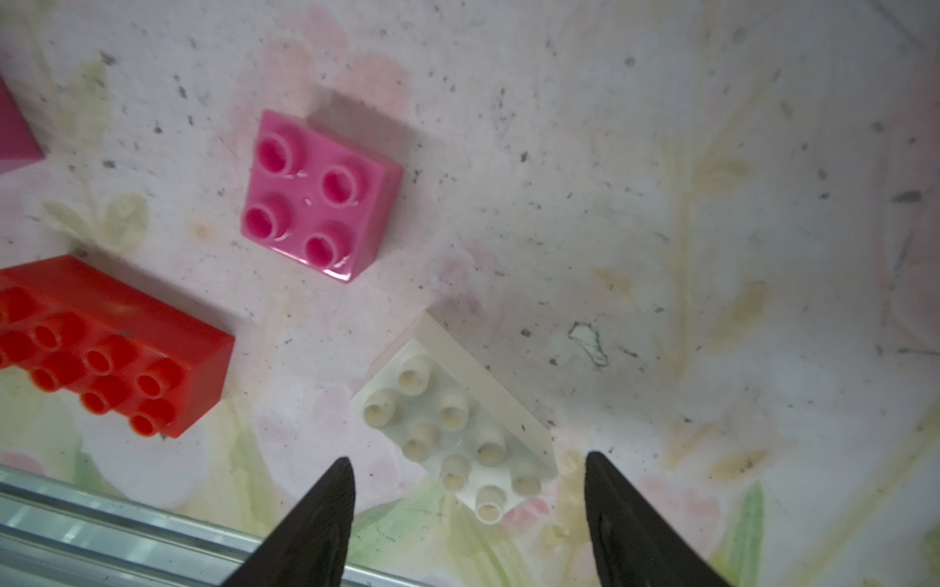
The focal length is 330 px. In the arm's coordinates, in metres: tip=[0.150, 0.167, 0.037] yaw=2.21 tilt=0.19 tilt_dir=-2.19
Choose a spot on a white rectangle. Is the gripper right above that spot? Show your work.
White rectangle: at (457, 432)
Where the gripper would land: (469, 454)
Offset right in the picture ≈ -0.003 m
Offset up in the picture ≈ 0.007 m
Picture right, in the arm's axes = (cos(yaw), sin(yaw)) = (cos(2.21), sin(2.21)) = (-0.597, 0.803)
Picture up, in the arm's axes = (-sin(yaw), cos(yaw)) = (-0.803, -0.597)
Move = offset right × picture right + offset up × picture up = -0.003 × (-0.597, 0.803) + 0.007 × (-0.803, -0.597) = (-0.004, -0.007) m
New position = tip + move = (0.150, 0.167) + (-0.004, -0.007) = (0.146, 0.160) m
Length of the move = √((-0.004)² + (-0.007)²) = 0.008 m
Lined up (within 0.02 m)? 0.008 < 0.02, so yes
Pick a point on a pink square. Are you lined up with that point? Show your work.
Pink square: at (318, 195)
Where the gripper would land: (469, 454)
Offset right in the picture ≈ -0.038 m
Offset up in the picture ≈ 0.073 m
Picture right, in the arm's axes = (cos(yaw), sin(yaw)) = (cos(2.21), sin(2.21)) = (-0.597, 0.803)
Picture up, in the arm's axes = (-sin(yaw), cos(yaw)) = (-0.803, -0.597)
Move = offset right × picture right + offset up × picture up = -0.038 × (-0.597, 0.803) + 0.073 × (-0.803, -0.597) = (-0.036, -0.074) m
New position = tip + move = (0.150, 0.167) + (-0.036, -0.074) = (0.114, 0.093) m
Length of the move = √((-0.036)² + (-0.074)²) = 0.082 m
Lined up (within 0.02 m)? 0.082 ≥ 0.02, so no
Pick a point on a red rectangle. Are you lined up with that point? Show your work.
Red rectangle: at (107, 350)
Where the gripper would land: (469, 454)
Offset right in the picture ≈ -0.109 m
Offset up in the picture ≈ 0.031 m
Picture right, in the arm's axes = (cos(yaw), sin(yaw)) = (cos(2.21), sin(2.21)) = (-0.597, 0.803)
Picture up, in the arm's axes = (-sin(yaw), cos(yaw)) = (-0.803, -0.597)
Move = offset right × picture right + offset up × picture up = -0.109 × (-0.597, 0.803) + 0.031 × (-0.803, -0.597) = (0.040, -0.106) m
New position = tip + move = (0.150, 0.167) + (0.040, -0.106) = (0.190, 0.061) m
Length of the move = √(0.040² + (-0.106)²) = 0.113 m
Lined up (within 0.02 m)? 0.113 ≥ 0.02, so no
